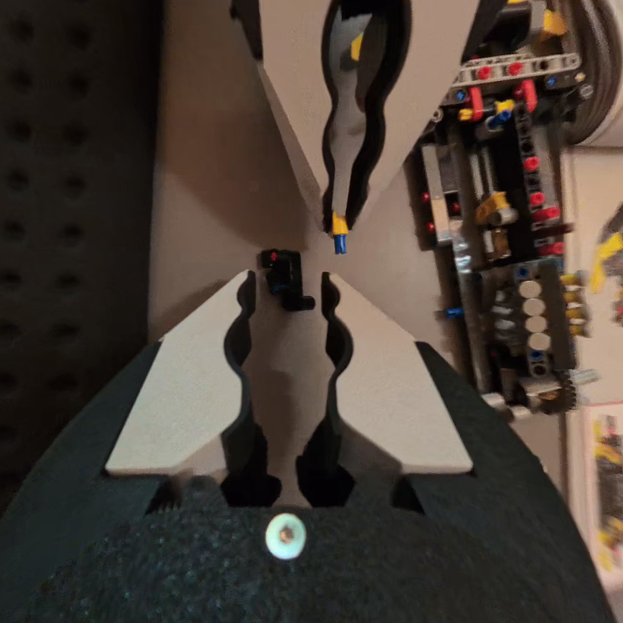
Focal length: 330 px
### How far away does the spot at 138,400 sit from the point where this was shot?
It's 7.4cm away.

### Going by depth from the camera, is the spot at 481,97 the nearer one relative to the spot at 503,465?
no

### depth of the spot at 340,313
Somewhere near 10.6cm.

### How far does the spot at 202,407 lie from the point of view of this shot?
7.3cm from the camera.

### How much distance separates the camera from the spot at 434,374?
The depth is 8.5cm.

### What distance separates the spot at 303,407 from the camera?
It's about 17.6cm away.

